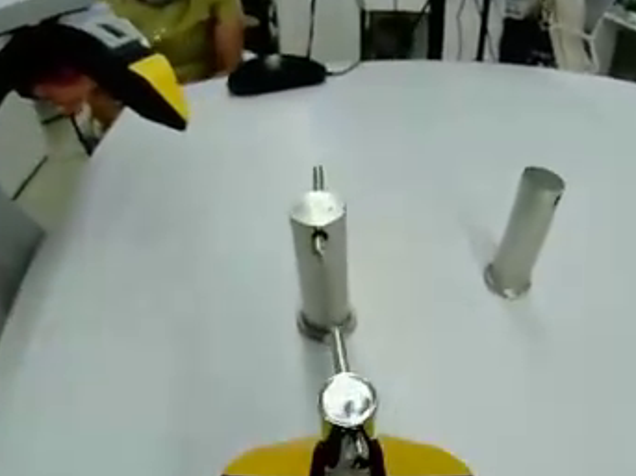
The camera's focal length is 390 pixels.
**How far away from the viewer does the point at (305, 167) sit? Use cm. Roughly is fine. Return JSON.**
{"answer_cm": 28}

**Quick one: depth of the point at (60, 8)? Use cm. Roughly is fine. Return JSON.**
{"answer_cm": 17}

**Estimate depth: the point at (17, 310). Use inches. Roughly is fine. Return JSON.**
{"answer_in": 7}

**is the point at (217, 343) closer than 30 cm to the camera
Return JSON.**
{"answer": true}

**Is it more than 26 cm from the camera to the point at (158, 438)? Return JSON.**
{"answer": false}

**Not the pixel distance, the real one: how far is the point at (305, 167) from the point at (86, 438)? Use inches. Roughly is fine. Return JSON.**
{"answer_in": 9}

